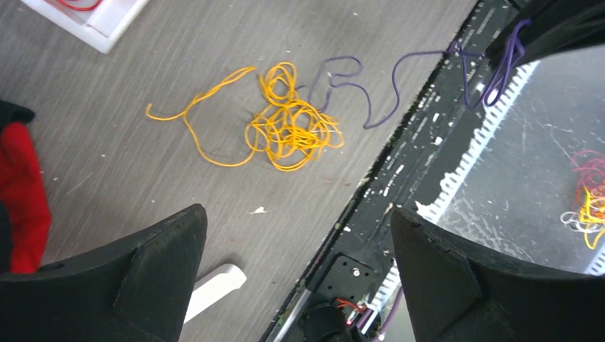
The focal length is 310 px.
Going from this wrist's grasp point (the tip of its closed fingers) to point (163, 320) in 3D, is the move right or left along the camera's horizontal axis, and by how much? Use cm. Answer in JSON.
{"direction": "left", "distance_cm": 4.4}

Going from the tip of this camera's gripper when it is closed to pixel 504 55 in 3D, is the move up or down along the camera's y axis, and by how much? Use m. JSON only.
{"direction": "up", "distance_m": 0.081}

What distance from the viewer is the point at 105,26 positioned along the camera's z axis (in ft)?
0.933

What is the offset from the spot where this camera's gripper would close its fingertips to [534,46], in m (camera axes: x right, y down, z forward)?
(0.119, -0.082, 0.004)

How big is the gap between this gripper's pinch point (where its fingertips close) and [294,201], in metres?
0.257

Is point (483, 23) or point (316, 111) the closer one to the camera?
point (316, 111)

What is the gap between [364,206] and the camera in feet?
1.412

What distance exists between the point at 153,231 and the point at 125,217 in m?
0.304

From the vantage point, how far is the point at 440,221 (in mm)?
461

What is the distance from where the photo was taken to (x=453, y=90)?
1.386ft

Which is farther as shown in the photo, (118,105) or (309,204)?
(309,204)

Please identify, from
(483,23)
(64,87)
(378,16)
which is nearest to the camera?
(64,87)

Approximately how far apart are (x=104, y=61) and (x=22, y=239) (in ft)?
0.683

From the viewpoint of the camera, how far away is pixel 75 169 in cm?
33.9

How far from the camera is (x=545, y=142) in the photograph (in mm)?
473

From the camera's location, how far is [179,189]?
1.211ft

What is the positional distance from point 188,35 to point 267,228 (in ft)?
0.811

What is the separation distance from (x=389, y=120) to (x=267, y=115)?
0.163 metres

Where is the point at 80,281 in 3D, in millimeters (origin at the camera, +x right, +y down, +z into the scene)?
(-47, 23, 64)

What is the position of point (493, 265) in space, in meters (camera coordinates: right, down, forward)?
(0.047, 0.023, 0.075)

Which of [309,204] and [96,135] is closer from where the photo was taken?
[96,135]

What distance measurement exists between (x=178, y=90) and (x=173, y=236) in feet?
0.914

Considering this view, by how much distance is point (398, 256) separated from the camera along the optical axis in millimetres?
135

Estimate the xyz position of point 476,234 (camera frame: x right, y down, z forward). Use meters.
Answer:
(0.274, 0.097, 0.479)

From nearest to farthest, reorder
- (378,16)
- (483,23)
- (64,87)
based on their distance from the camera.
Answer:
(64,87) < (378,16) < (483,23)

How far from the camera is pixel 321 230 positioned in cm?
42.4
